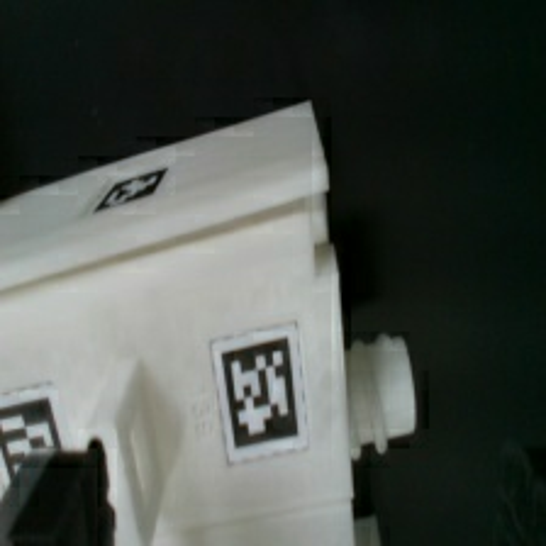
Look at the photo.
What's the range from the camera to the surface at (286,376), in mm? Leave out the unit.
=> 114
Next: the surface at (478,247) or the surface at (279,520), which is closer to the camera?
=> surface at (279,520)
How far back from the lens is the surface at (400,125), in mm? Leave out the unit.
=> 153
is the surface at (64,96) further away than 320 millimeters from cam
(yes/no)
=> no
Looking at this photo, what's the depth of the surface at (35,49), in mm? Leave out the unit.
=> 148
